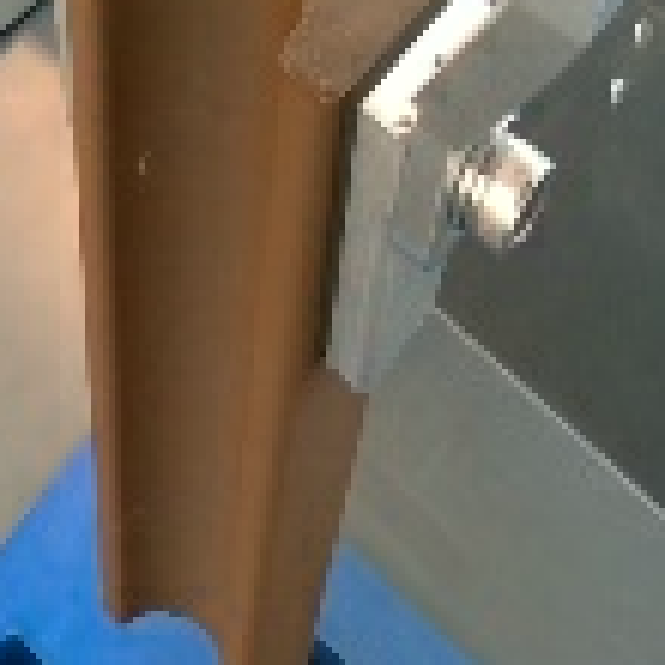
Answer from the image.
[request] distance camera the surface at (444, 408)
Tell me briefly.
[reply] Looks like 461 millimeters.
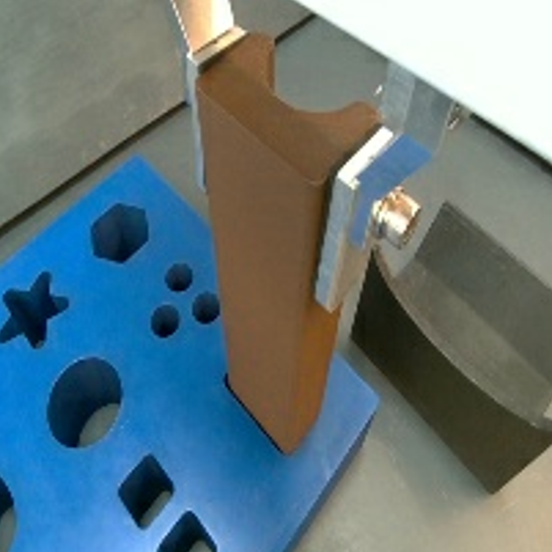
[request] distance camera the surface at (383, 295)
Tell me briefly.
[reply] Looks like 273 millimeters.
